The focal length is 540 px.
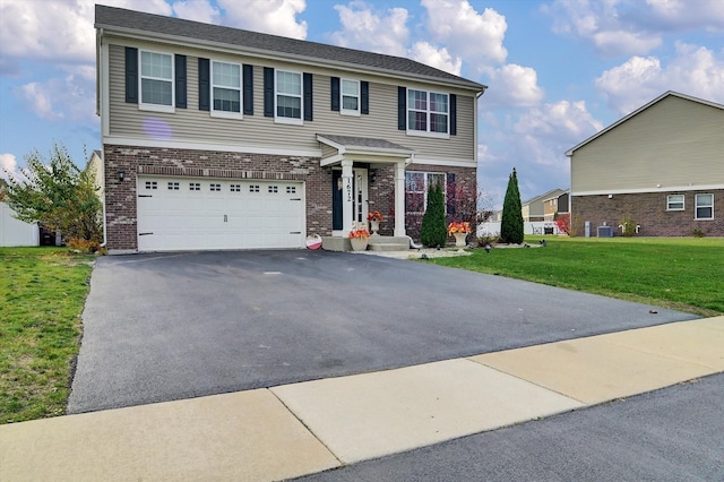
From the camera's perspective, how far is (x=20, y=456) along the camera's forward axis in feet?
10.1

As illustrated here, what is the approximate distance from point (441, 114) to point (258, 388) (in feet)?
56.9

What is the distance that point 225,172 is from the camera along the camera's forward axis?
16.3 metres

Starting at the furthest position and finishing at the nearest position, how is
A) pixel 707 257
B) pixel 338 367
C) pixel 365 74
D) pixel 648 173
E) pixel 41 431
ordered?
pixel 648 173 > pixel 365 74 > pixel 707 257 > pixel 338 367 > pixel 41 431

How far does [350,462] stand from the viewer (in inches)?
123

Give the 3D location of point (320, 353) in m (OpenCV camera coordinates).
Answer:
(-0.41, 1.11, 5.32)

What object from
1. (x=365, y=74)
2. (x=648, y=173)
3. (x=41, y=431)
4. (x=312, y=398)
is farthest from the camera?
(x=648, y=173)

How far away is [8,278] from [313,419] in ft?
27.0

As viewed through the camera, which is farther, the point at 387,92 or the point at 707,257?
the point at 387,92

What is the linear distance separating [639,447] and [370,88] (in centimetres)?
1681

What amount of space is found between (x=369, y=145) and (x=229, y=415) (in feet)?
45.9

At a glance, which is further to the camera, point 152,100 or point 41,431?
point 152,100

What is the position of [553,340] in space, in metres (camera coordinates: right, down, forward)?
(2.17, 1.12, 6.11)

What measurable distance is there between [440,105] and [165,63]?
32.0 feet

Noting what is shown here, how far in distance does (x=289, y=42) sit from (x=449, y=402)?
1781 centimetres

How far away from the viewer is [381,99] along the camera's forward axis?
18969mm

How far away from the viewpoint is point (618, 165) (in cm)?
3216

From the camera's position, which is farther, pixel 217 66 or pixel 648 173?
pixel 648 173

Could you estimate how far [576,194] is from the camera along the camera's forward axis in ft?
113

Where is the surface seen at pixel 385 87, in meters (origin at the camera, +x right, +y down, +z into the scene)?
(0.82, -5.41, 19.00)

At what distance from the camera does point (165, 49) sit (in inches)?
610

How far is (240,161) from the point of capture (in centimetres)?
1655

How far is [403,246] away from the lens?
1712 centimetres
